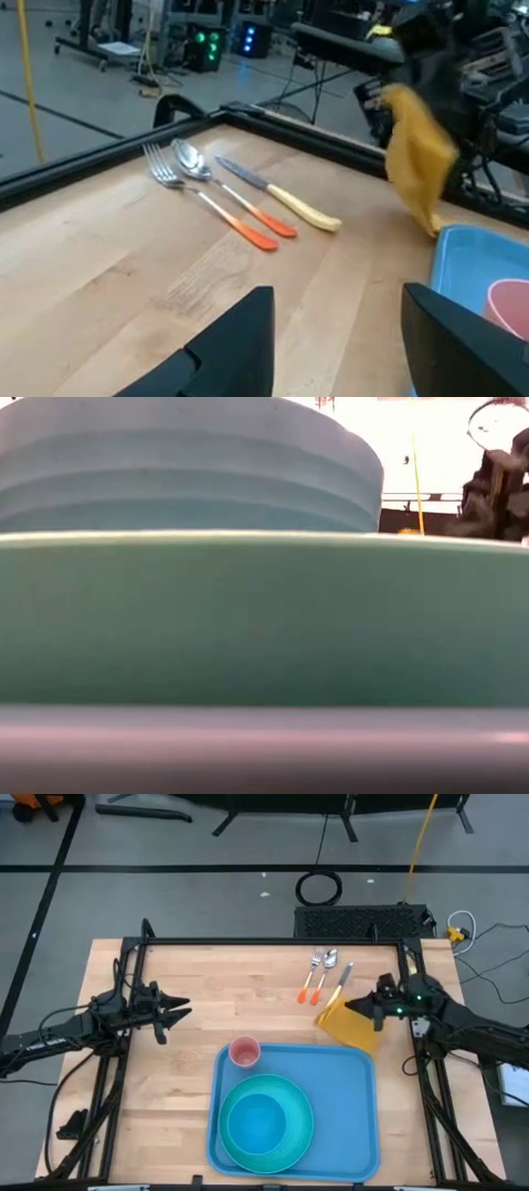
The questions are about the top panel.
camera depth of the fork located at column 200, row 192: 53.5 centimetres.
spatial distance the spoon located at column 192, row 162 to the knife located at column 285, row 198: 11.8 centimetres.
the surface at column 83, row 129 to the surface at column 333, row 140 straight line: 242.2 centimetres.
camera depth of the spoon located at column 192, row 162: 57.5 centimetres.
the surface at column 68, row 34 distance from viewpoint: 447.9 centimetres.
